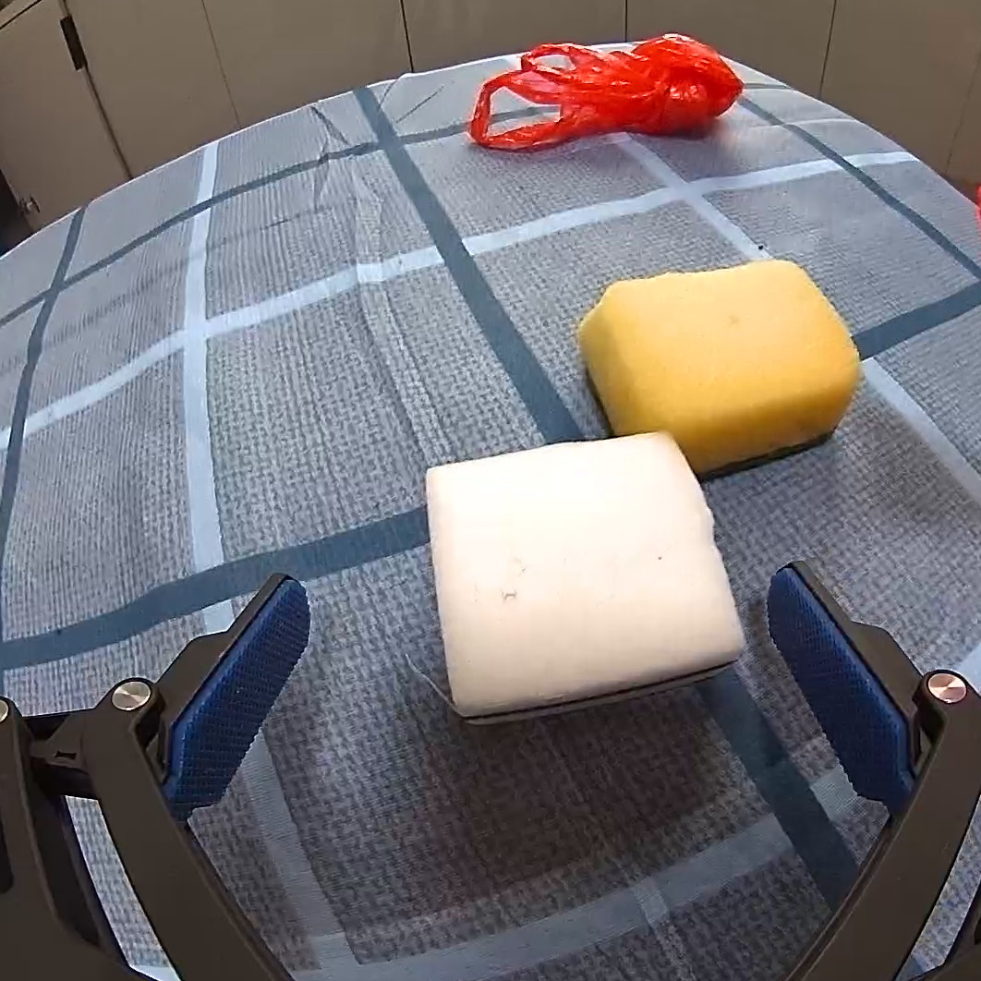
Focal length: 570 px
> Test: the white sponge at [576, 568] width greater than 13 centimetres? Return JSON.
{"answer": false}
> Now determine: the white sponge at [576, 568] or the crumpled red plastic bag, which is farther from the camera? Return JSON.
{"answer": "crumpled red plastic bag"}
> What's the distance from my viewpoint to the checked tablecloth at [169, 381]? Give it in centimeters. Return JSON.
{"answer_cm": 17.6}
> What distance is there between the yellow sponge at [719, 356] and the checked tablecloth? Give it in centimeters. Return JSON.
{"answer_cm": 18.1}
